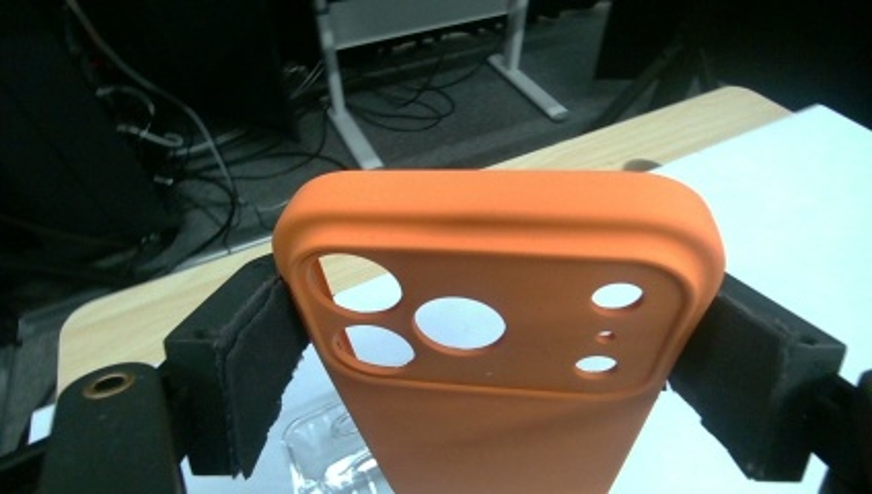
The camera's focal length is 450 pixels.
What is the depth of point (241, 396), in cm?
7.1
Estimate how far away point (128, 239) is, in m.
1.183
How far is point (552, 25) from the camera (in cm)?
217.8
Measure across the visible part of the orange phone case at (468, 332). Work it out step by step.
Physical size: about 6.8 cm
Edges: (311, 332), (689, 332)
Apparent size = 689 - 311 = 378 px
